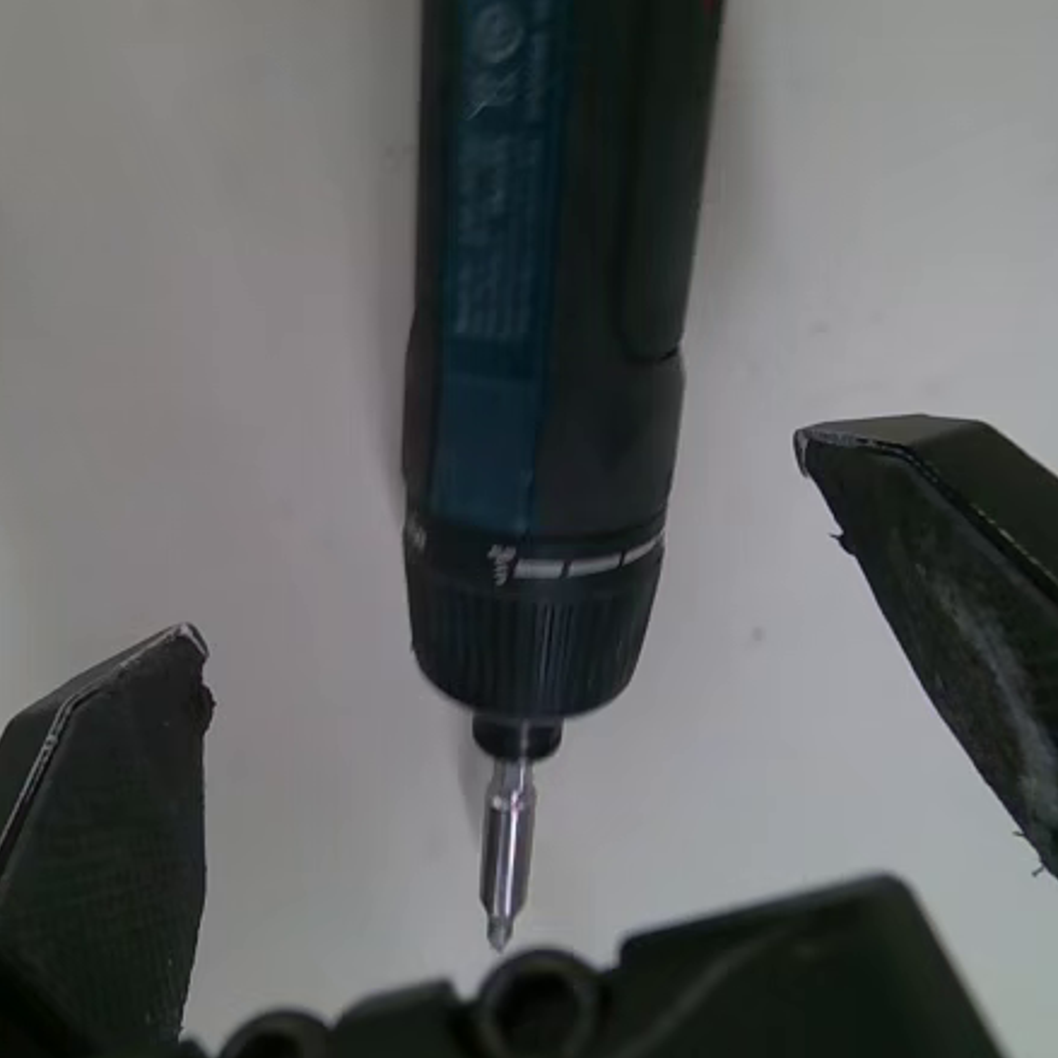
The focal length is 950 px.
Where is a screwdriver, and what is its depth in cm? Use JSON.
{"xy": [567, 85], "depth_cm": 10.7}
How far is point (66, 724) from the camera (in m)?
0.08
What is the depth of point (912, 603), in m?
0.09
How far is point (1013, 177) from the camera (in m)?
0.12
